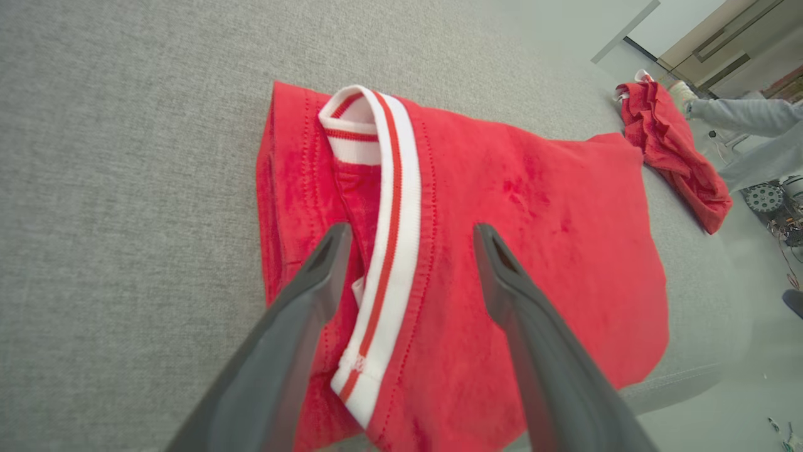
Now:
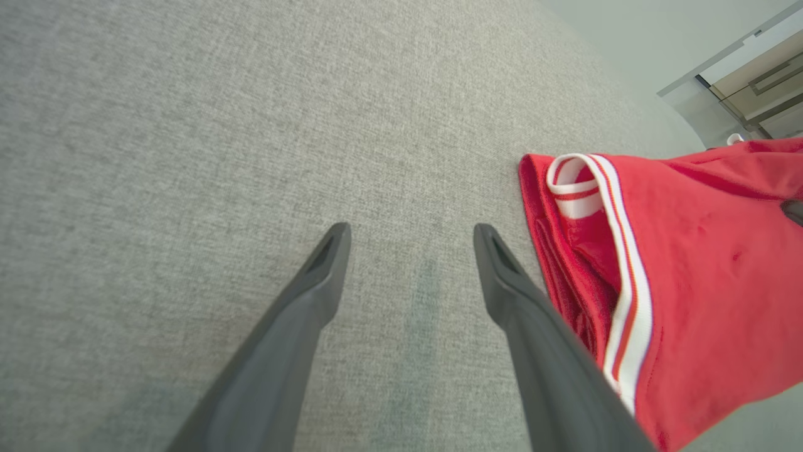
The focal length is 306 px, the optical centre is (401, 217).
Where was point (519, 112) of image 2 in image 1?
[397, 43]
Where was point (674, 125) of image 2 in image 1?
[585, 70]
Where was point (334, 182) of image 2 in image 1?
[198, 87]
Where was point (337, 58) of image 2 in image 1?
out of view
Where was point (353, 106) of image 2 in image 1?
[220, 31]
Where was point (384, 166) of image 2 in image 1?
[250, 77]
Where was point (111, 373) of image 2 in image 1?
out of view
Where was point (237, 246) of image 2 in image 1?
[106, 131]
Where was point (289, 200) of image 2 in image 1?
[155, 98]
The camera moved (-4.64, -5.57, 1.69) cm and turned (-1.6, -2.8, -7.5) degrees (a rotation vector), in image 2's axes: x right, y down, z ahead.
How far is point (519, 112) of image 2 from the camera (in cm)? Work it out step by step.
Same point in image 1: (397, 43)
Lens distortion: small
Corrected for the turn = (397, 43) rotated by (1.6, 2.8, 7.5) degrees = (436, 33)
Disparity in x = 436 - 519 = -83 px
Pixels from centre = 436 - 401 = 35 px
Depth = (focal length * move right - pixels from centre * move ahead) / disparity = (306 * (-4.64) - 35 * 1.69) / (-83) = (-1419.84 - 59.15) / (-83) = -1478.99 / (-83) = 17.8 cm
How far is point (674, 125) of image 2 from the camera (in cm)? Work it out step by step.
Same point in image 1: (585, 70)
Lens distortion: too large to triangulate
Depth by eye: about 34.4 cm
